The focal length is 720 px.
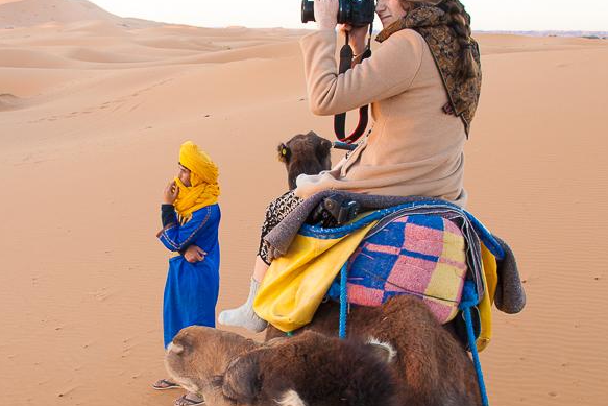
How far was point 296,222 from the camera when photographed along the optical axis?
2.68 metres

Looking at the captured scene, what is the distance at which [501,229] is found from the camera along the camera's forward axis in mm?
9334

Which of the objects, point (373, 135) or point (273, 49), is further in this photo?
point (273, 49)

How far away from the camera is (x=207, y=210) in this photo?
218 inches

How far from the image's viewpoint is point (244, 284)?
27.2ft

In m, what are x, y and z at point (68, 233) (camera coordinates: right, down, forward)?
(-3.54, 0.45, 10.45)

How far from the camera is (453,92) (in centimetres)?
263

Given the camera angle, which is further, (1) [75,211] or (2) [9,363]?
(1) [75,211]

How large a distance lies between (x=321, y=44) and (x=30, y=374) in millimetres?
4968

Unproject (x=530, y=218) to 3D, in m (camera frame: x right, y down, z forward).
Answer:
(2.88, 0.22, 9.51)

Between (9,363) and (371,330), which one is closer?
(371,330)

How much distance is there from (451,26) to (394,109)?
1.09ft

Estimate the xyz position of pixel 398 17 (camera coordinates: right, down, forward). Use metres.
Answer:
(0.34, -0.66, 2.68)

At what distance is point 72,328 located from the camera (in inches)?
287

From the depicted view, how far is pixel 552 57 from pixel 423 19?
720 inches

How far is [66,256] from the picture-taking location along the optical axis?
9.50 meters

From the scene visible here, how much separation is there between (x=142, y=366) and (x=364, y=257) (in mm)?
4478

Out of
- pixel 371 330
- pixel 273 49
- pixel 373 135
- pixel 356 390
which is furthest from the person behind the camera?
pixel 273 49

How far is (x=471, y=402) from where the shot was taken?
218 centimetres

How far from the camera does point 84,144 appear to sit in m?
17.6

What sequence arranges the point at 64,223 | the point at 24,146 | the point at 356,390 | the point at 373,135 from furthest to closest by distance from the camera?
1. the point at 24,146
2. the point at 64,223
3. the point at 373,135
4. the point at 356,390

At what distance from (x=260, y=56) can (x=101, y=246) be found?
1333 inches

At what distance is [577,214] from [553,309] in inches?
105
